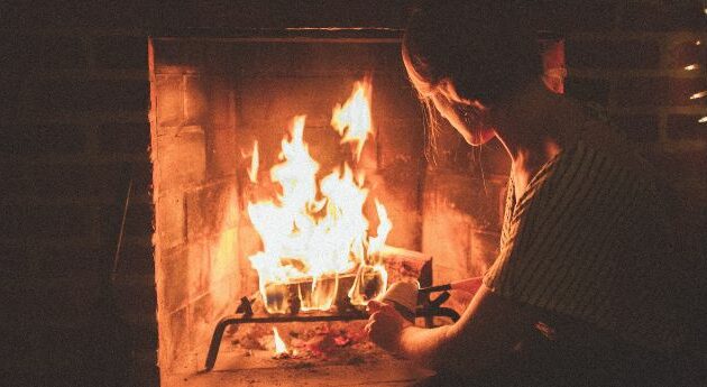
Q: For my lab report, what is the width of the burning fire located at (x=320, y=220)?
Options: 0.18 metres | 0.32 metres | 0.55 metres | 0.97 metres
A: 0.32 metres
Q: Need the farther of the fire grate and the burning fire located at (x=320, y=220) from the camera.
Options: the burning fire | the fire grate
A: the burning fire
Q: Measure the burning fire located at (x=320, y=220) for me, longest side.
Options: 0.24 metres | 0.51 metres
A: 0.51 metres
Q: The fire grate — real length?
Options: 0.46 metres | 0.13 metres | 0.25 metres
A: 0.46 metres
